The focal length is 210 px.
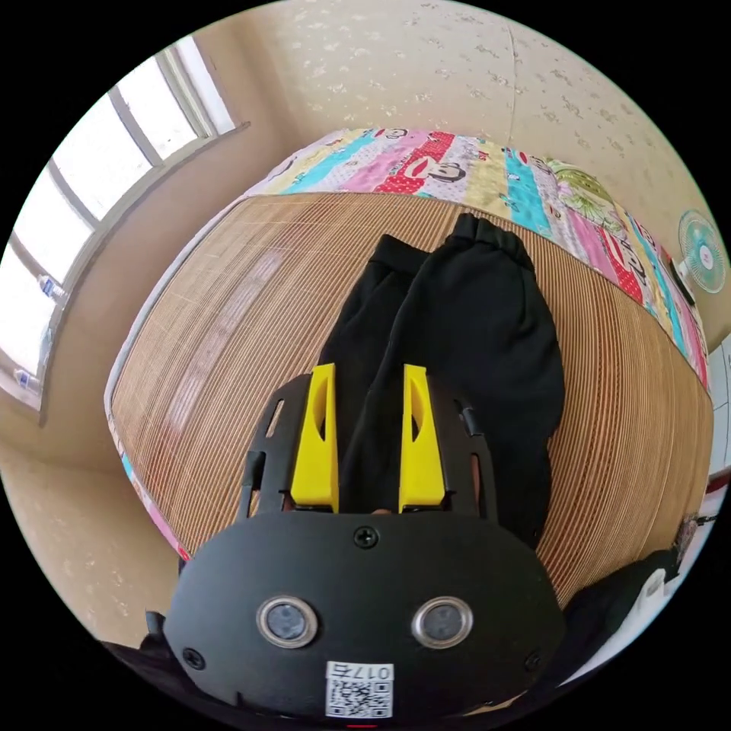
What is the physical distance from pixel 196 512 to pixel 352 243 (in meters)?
0.524

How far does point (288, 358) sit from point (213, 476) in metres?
0.208

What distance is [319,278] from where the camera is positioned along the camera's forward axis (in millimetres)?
325

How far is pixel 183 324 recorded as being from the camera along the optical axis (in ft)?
1.187

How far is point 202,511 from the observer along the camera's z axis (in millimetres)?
227

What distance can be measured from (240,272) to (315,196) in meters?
0.298

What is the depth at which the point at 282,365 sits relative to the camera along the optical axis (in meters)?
0.281

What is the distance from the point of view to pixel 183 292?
404mm

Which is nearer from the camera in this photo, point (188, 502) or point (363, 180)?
point (188, 502)

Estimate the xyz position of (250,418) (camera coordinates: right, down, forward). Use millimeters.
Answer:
(-148, 61, 263)

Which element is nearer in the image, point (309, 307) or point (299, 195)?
point (309, 307)

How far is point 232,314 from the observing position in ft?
1.102

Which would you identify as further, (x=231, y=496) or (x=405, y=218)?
(x=405, y=218)

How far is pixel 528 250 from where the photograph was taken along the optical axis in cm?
28.7

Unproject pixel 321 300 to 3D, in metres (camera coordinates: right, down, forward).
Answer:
(-0.058, -0.110, 0.308)

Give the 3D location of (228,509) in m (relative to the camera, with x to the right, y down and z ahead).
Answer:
(-0.181, 0.186, 0.224)

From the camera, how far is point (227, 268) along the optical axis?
1.286ft

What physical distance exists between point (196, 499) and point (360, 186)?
29.55 inches

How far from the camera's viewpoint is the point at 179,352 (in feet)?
1.103

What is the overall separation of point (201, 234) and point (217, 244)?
0.608 feet

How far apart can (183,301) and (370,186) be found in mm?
544
